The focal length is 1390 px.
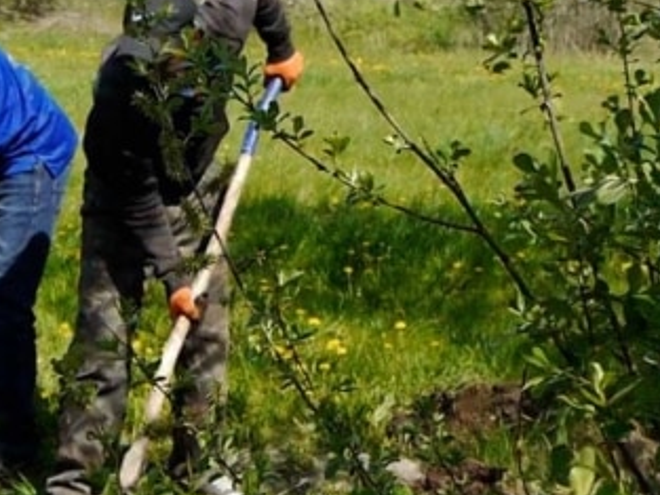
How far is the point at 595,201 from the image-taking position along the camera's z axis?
1.86m

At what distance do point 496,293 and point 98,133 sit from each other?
2193 mm

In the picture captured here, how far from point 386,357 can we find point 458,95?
7297 millimetres

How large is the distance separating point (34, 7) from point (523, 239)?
2710 cm

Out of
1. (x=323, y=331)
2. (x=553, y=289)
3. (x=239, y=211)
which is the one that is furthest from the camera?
(x=239, y=211)

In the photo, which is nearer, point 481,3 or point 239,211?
point 481,3

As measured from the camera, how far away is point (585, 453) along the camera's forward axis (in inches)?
50.4

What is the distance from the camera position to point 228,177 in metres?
5.29

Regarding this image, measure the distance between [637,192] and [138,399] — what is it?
3.52m

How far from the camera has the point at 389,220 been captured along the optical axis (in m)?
7.08

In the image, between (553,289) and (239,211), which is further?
(239,211)

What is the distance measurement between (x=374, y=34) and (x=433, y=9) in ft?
46.2

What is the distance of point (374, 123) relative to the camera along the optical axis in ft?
34.8

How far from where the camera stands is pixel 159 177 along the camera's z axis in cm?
446

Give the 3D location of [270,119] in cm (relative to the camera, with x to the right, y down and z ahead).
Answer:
(-9, -20, 211)

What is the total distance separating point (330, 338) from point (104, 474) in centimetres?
347

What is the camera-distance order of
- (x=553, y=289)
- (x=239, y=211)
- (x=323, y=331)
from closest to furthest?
(x=553, y=289)
(x=323, y=331)
(x=239, y=211)

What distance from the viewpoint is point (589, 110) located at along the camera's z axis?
8527mm

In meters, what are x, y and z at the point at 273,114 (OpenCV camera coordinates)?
(-0.09, -0.21, 2.17)

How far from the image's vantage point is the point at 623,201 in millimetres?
2005

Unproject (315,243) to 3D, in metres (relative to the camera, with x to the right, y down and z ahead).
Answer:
(-0.08, -0.02, 6.73)

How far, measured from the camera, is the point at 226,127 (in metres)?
3.42
